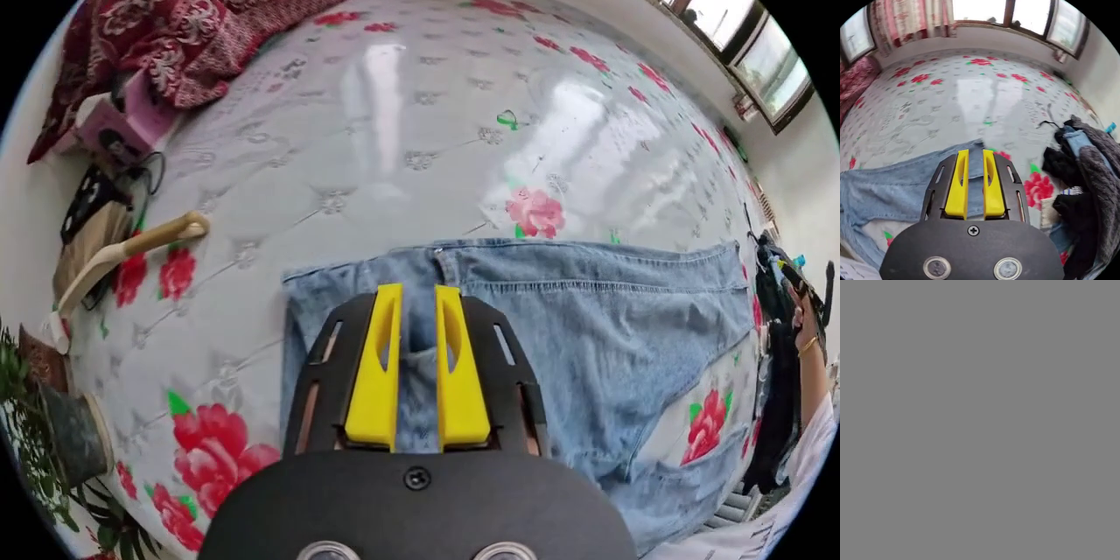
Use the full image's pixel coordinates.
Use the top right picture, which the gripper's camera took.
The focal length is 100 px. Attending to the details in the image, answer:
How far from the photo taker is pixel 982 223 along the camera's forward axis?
0.042 metres

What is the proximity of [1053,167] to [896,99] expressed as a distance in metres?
0.954

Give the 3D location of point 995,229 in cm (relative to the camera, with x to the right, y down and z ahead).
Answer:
(0.9, 4.6, 3.9)

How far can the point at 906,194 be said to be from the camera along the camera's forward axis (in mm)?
265

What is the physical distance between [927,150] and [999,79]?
673 mm

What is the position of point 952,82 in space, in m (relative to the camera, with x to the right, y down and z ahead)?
(-0.171, -0.380, 0.597)

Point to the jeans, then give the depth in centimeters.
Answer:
(894, 189), 26.3 centimeters

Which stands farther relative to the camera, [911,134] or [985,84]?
[985,84]

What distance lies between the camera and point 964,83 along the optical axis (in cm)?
60.1

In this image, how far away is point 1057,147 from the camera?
43.7 cm

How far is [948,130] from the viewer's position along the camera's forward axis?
1.351ft

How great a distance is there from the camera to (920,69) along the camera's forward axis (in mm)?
718

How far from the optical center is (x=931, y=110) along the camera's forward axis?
462 millimetres

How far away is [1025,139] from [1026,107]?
228 mm

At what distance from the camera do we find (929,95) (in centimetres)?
51.9

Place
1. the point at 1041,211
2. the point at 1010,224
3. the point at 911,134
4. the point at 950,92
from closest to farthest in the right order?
the point at 1010,224
the point at 1041,211
the point at 911,134
the point at 950,92

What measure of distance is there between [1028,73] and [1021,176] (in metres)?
0.981

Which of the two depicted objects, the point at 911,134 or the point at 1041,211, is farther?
the point at 911,134
